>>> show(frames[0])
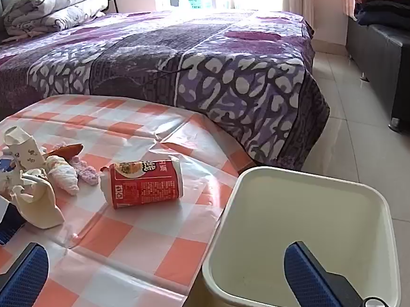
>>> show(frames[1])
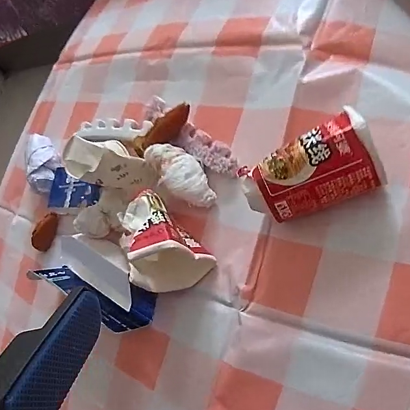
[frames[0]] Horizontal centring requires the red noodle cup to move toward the right.
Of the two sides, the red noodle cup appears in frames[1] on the right.
